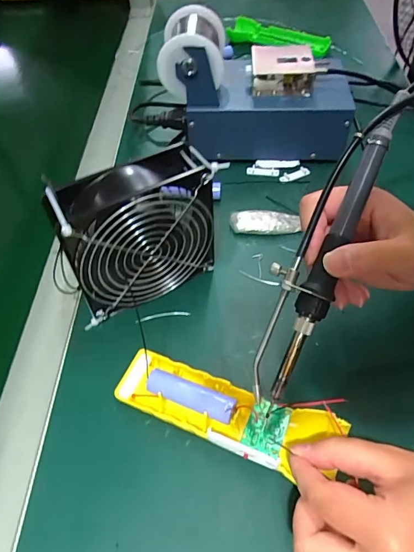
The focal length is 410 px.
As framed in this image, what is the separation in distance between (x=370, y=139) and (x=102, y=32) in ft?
2.597

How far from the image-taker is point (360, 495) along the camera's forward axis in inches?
8.00

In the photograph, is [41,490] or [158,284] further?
[158,284]

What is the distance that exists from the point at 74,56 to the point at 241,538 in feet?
3.283

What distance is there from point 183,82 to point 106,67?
0.652 meters

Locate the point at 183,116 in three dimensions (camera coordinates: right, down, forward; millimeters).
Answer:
(-26, -177, 449)

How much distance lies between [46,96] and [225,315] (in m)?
1.004

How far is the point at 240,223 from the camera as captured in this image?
0.412 metres

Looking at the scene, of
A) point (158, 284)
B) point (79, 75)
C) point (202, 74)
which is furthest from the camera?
point (79, 75)

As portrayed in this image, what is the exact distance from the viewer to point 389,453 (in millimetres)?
228

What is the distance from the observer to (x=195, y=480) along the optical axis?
28.4 cm

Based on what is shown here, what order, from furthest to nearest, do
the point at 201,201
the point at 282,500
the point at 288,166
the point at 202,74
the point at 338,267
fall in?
the point at 288,166 → the point at 202,74 → the point at 201,201 → the point at 282,500 → the point at 338,267

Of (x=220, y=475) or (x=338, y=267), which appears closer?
(x=338, y=267)

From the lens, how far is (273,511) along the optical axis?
0.270 m

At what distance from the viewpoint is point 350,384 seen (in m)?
0.323

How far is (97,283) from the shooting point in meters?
0.319

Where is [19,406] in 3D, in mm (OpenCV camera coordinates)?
(-150, 104, 323)

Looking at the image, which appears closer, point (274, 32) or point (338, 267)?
point (338, 267)

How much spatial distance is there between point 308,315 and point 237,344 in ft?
0.353

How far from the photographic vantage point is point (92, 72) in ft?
3.231

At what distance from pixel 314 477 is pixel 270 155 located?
1.157 ft

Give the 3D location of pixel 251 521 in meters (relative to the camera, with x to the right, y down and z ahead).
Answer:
(0.029, 0.162, 0.269)

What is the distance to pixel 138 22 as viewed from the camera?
2.387 feet
